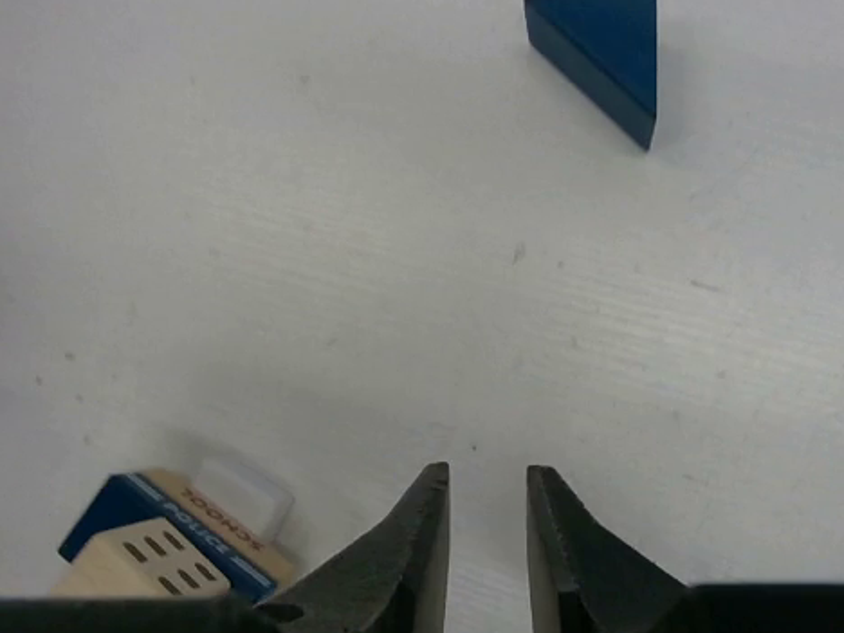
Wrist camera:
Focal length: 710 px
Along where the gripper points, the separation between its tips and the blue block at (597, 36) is 5.2 in.
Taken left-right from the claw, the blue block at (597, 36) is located 1.2 in right.
